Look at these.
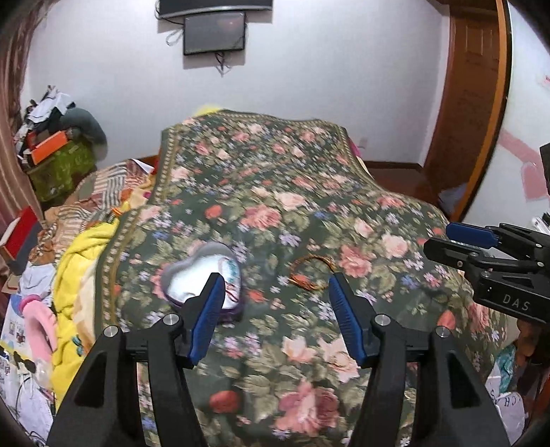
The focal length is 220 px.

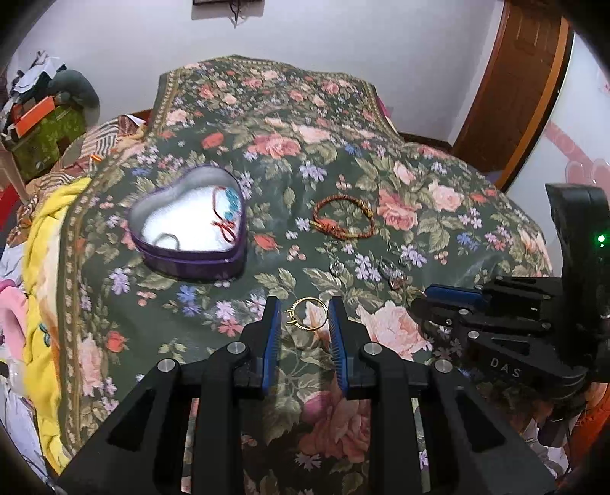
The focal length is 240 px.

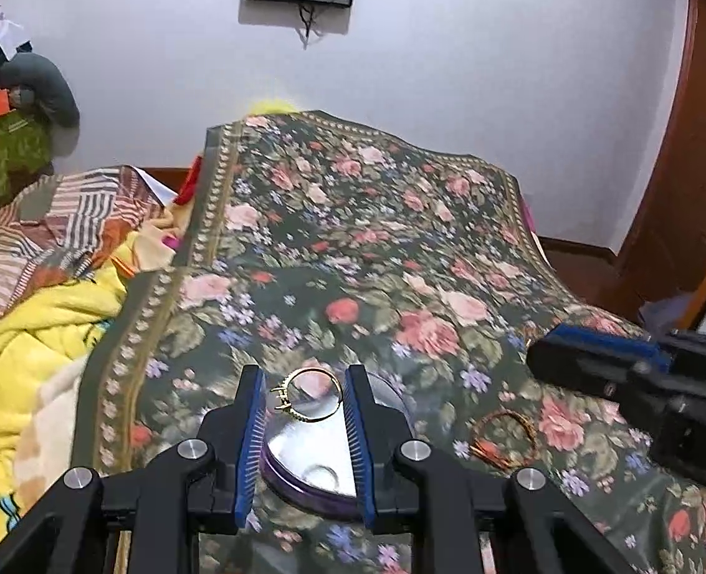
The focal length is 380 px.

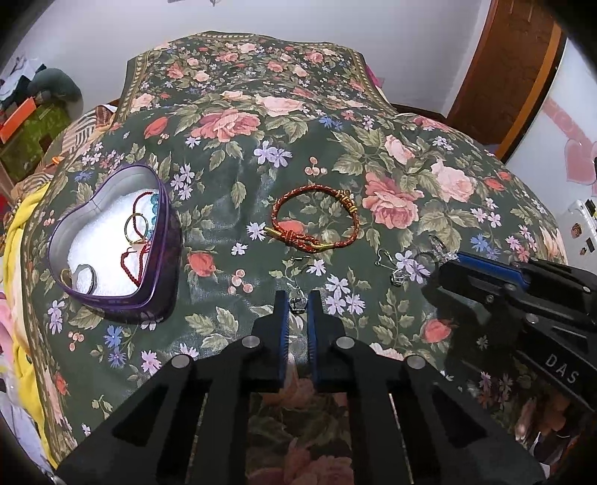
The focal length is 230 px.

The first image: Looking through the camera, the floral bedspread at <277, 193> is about 397 mm away.
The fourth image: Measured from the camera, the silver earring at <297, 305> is 125 mm away.
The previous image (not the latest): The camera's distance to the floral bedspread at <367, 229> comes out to 602 mm.
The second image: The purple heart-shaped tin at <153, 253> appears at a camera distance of 140 mm.
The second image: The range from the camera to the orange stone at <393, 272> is 199 mm.
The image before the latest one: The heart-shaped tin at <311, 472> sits 210 mm from the camera.
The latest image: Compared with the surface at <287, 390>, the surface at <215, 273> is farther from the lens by 30 mm.
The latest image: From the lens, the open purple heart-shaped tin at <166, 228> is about 115 mm away.
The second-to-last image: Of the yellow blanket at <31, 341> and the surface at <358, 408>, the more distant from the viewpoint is the yellow blanket at <31, 341>.
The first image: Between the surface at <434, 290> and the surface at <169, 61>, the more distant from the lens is the surface at <169, 61>.
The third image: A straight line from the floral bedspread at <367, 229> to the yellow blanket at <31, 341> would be 495 mm long.
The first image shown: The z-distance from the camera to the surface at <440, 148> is 1570 mm.
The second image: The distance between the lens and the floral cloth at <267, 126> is 281 mm.
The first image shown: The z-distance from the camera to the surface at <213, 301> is 95 mm.
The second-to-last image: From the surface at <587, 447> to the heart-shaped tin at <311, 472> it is 250 mm.
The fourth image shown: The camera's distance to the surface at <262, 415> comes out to 89 mm.
